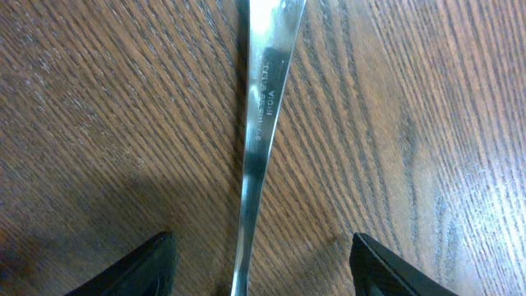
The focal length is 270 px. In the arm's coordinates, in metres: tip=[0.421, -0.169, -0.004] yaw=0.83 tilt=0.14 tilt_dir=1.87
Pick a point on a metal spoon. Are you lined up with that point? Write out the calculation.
Metal spoon: pixel (276, 15)
Going straight down, the gripper lands at: (259, 237)
Error right in the picture ≈ 0.005 m
Error up in the picture ≈ 0.075 m
Picture right, in the arm's axes = (cos(yaw), sin(yaw)) = (cos(0.83), sin(0.83)) = (0.675, 0.738)
Picture up, in the arm's axes = (-sin(yaw), cos(yaw)) = (-0.738, 0.675)
Move = error right · picture right + error up · picture up = 0.005 · (0.675, 0.738) + 0.075 · (-0.738, 0.675) = (-0.052, 0.054) m
Target = tip + move = (0.421, -0.169) + (-0.052, 0.054) = (0.369, -0.115) m
Length of the move = √((-0.052)² + 0.054²) = 0.075 m
Lined up (within 0.02 m)? 0.075 ≥ 0.02, so no
